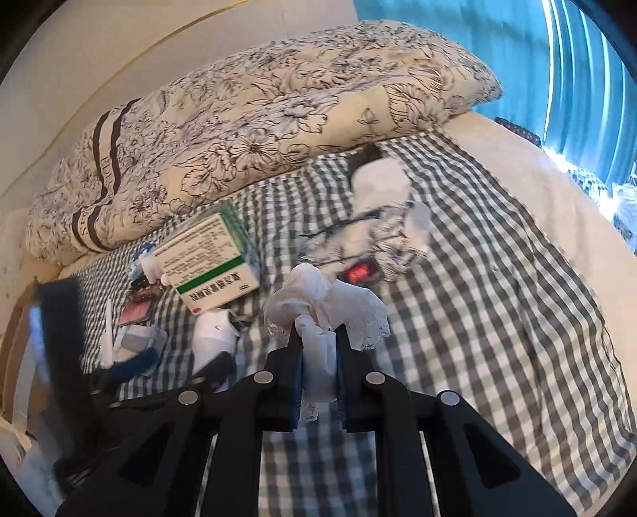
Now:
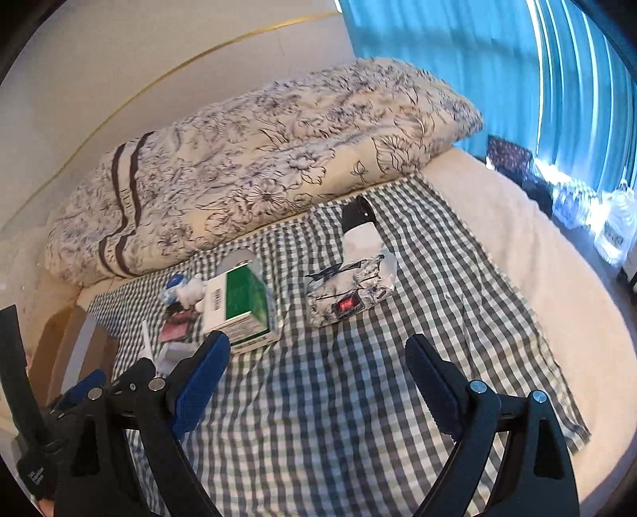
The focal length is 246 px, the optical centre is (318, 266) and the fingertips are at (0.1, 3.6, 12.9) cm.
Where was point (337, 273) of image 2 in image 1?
[344, 225]
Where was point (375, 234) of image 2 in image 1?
[400, 175]
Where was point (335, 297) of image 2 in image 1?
[342, 261]
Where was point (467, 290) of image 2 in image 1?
[517, 261]
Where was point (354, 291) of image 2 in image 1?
[370, 254]
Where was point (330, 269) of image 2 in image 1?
[333, 225]
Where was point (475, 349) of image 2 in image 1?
[538, 342]
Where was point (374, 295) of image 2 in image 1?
[399, 261]
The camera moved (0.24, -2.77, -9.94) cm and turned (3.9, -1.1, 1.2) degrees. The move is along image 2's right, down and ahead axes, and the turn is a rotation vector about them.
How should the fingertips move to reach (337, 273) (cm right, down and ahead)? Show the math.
Same point in image 1: (344, 225)
Lens distortion: small
Without the rotation = (344, 225) rotated by (-3.9, 1.1, -1.2) degrees = (348, 241)
Disparity in y = 241 - 273 = -32 px
Pixels from centre = 241 - 266 = -25 px
Depth = (focal length * move down - pixels from centre * move ahead) / disparity = (246 * (-2.77) - (-25) * (-9.94)) / (-32) = (-681.42 - 248.5) / (-32) = -929.92 / (-32) = 29.1 cm
Right of the camera = (x - centre x) * depth / focal length = (337 - 318) * 29.1 / 246 = 2.2 cm
Down from the camera = (y - centre y) * depth / focal length = (273 - 266) * 29.1 / 246 = 0.8 cm
From the fingertips = (right, down, depth) - fingertips = (2.2, 0.8, 29.1) - (0.1, 3.6, 12.9) = (2.1, -2.8, 16.2) cm
Between the fingers? no
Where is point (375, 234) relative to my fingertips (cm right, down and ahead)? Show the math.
Same point in image 1: (400, 175)
Lens distortion: too large to triangulate
Depth by eye ≈ 28.9 cm
Right of the camera ≈ 6.9 cm
Down from the camera ≈ -3.9 cm
From the fingertips = (right, down, depth) - fingertips = (6.9, -3.9, 28.9) - (0.1, 3.6, 12.9) = (6.8, -7.5, 16.0) cm
Between the fingers? no
